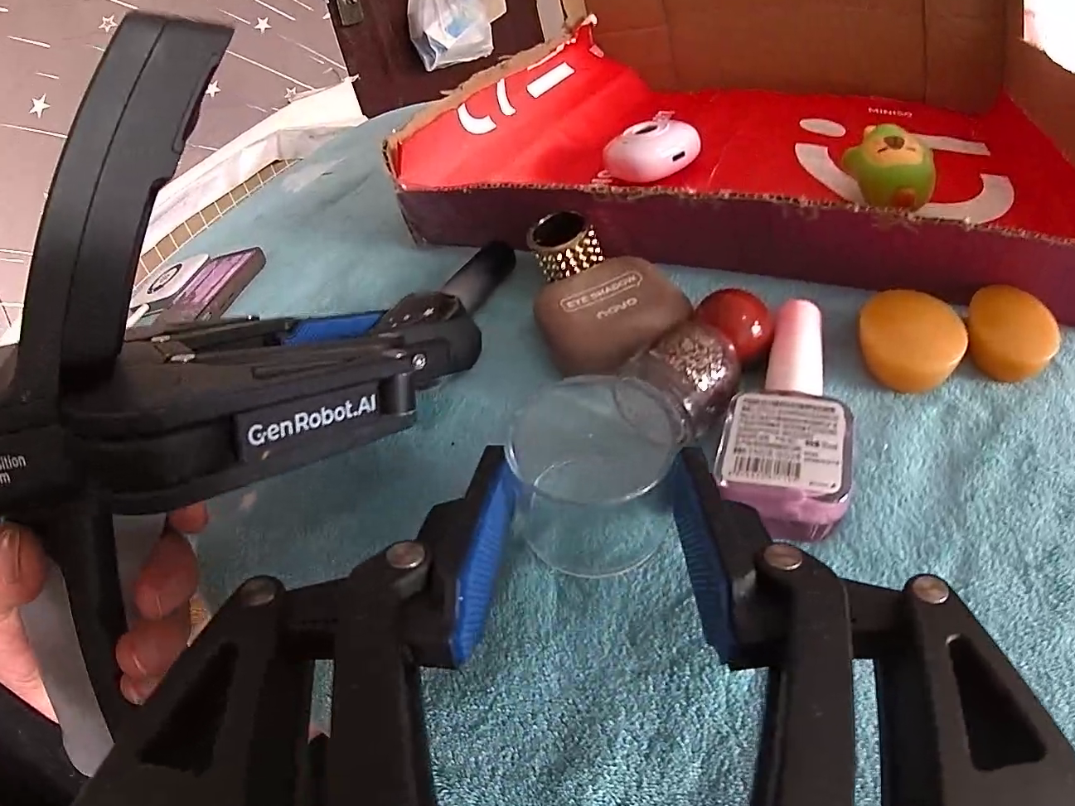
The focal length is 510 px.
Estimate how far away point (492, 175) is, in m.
0.279
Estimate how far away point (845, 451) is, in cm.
11.1
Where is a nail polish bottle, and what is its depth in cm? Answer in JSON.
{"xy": [786, 446], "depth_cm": 11.5}
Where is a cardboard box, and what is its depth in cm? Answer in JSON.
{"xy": [786, 9], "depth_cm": 31.3}
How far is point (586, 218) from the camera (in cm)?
19.4
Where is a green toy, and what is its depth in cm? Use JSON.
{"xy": [891, 166], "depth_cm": 18.8}
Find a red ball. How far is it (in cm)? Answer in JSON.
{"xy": [735, 312], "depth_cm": 15.2}
